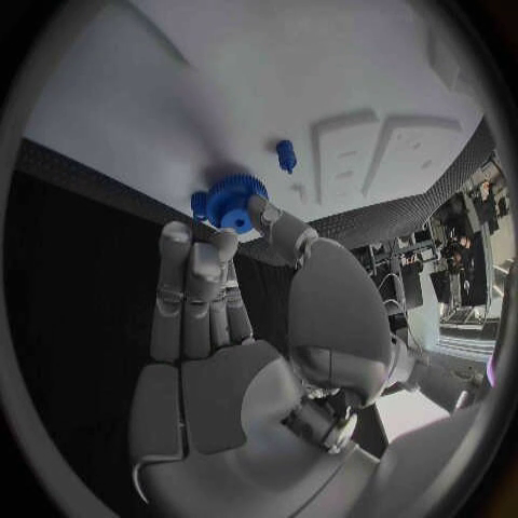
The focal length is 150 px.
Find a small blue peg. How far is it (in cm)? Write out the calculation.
Position in the image: (285, 154)
Opposite edges: (282, 139), (290, 173)
Size in pixels = √((290 − 282)² + (173 − 139)²) = 35 px
Actual size ≈ 2.3 cm
Depth = focal length × actual size / size in pixels = 150 × 2.3 / 35 = 9.9 cm
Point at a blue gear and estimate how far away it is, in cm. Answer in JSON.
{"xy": [237, 201], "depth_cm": 11.8}
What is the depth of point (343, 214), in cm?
23.1
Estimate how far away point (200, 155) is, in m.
0.100
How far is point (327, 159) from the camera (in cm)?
10.8
